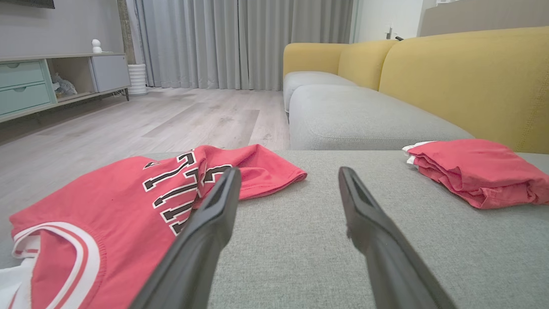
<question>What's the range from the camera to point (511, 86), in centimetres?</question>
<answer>66.8 cm</answer>
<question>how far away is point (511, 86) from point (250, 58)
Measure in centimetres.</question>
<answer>333.8 cm</answer>
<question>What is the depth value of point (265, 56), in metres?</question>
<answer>3.588 m</answer>
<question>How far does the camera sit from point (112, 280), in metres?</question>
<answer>0.193 m</answer>
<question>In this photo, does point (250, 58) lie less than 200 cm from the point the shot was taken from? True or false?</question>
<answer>False</answer>
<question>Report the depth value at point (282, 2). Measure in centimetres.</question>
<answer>333.4 cm</answer>
